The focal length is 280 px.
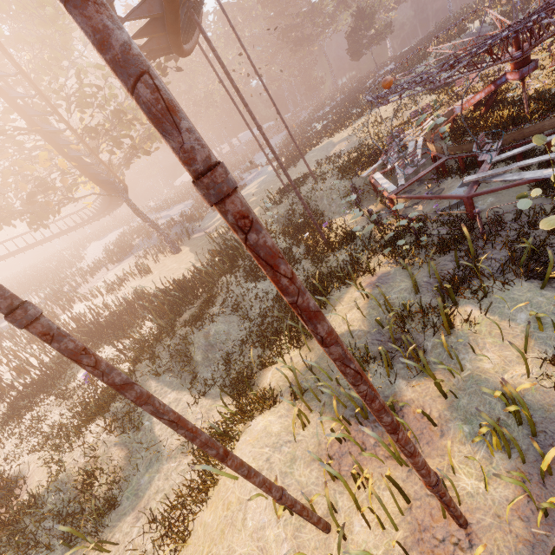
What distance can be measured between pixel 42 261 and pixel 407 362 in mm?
61584

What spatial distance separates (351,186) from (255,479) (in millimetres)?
13563

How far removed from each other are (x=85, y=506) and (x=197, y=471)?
10.6 ft

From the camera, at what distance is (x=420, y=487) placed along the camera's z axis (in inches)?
179

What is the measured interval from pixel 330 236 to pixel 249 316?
5368mm

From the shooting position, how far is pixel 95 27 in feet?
3.59

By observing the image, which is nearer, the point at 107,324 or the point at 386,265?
the point at 386,265

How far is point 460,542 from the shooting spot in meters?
3.71

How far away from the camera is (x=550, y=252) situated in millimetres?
5805

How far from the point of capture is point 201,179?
137cm

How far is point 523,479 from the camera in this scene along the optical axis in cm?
406

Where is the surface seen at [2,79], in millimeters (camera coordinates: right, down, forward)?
(-12519, -9009, 12617)

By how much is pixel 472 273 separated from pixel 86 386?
15917 mm

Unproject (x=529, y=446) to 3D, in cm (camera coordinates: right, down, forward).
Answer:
(390, 261, 429)

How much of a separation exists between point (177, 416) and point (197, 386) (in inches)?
304

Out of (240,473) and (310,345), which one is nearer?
(240,473)

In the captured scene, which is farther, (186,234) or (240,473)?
(186,234)

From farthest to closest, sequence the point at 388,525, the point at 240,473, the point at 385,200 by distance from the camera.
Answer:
the point at 385,200, the point at 388,525, the point at 240,473

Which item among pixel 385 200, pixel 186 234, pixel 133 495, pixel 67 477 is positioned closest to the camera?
pixel 133 495

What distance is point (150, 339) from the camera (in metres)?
12.4

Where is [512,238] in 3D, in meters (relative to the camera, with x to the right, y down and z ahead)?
(6.16, -1.04, 7.29)

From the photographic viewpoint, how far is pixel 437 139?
14.2m

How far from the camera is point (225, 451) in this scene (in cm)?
343
